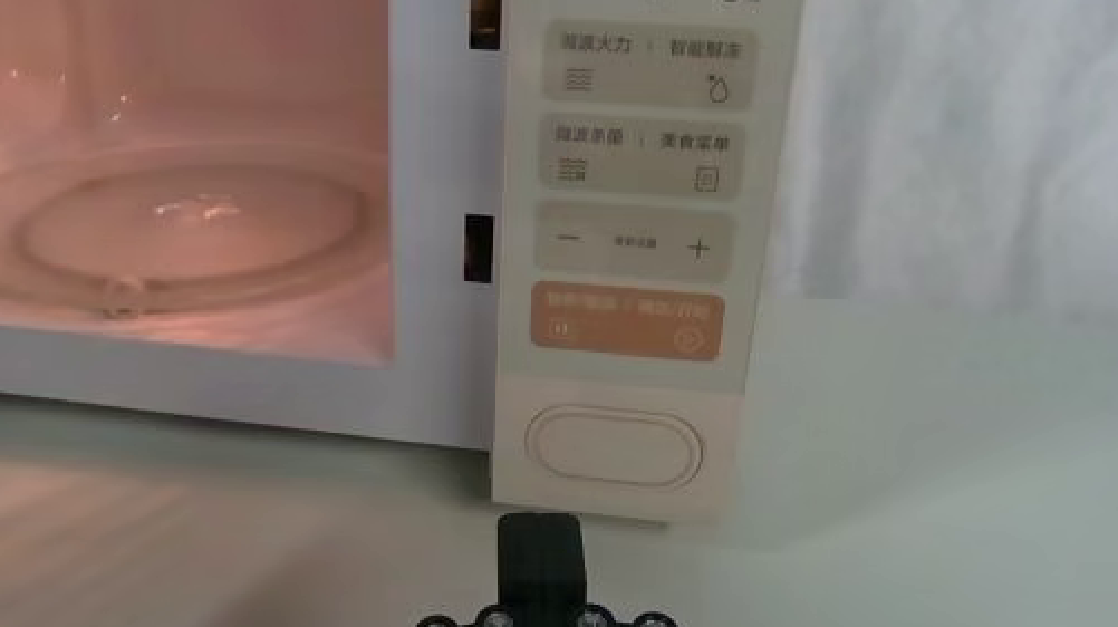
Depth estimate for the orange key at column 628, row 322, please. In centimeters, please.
~27.2 cm.
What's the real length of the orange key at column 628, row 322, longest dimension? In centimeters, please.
~5.8 cm.
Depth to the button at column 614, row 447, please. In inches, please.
~11.4 in.
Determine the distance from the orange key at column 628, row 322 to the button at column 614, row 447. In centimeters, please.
~4.6 cm.
